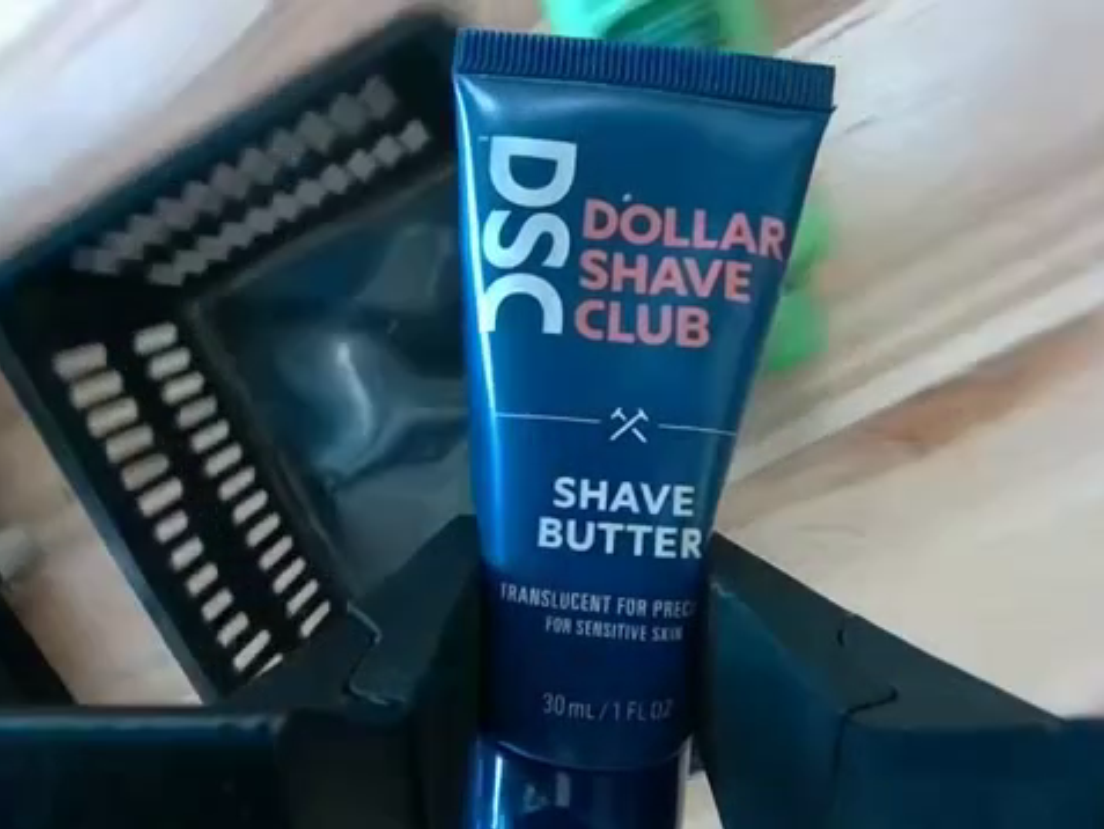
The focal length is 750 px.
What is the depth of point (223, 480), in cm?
19.0
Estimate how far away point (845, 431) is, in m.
0.190
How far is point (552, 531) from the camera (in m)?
0.084
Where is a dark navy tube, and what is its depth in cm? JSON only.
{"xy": [637, 147], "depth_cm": 8.2}
